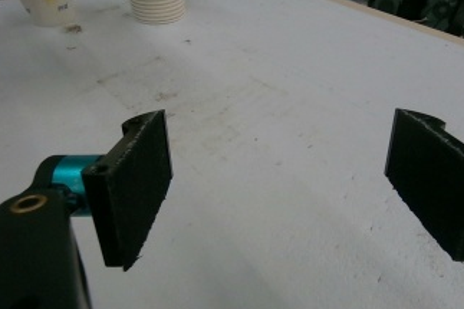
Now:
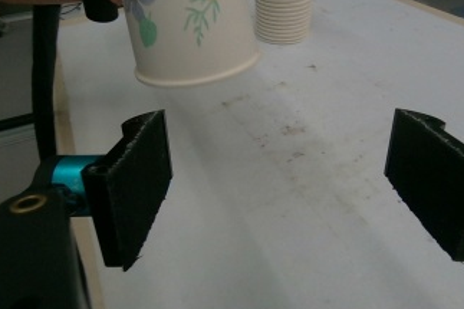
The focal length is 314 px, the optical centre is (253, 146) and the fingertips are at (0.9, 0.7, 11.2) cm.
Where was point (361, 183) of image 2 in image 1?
[231, 131]
